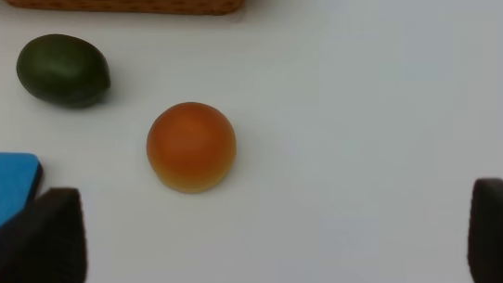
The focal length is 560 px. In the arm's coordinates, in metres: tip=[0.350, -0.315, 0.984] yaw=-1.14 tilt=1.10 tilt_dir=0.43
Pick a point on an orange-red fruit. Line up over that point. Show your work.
Orange-red fruit: pixel (192, 146)
Spot straight below the gripper: below the image
Offset right in the image ≈ -0.050 m
Offset up in the image ≈ 0.159 m
Image right, in the arm's axes = (cos(yaw), sin(yaw)) = (cos(-1.14), sin(-1.14)) = (0.418, -0.909)
Image up, in the arm's axes = (-sin(yaw), cos(yaw)) = (0.909, 0.418)
Move = offset right * image right + offset up * image up = -0.050 * (0.418, -0.909) + 0.159 * (0.909, 0.418) = (0.124, 0.112) m
New position = tip + move = (0.350, -0.315) + (0.124, 0.112) = (0.474, -0.203) m
Length of the move = sqrt(0.124^2 + 0.112^2) = 0.167 m
Already lined up (within 0.02 m)? 0.167 >= 0.02, so no
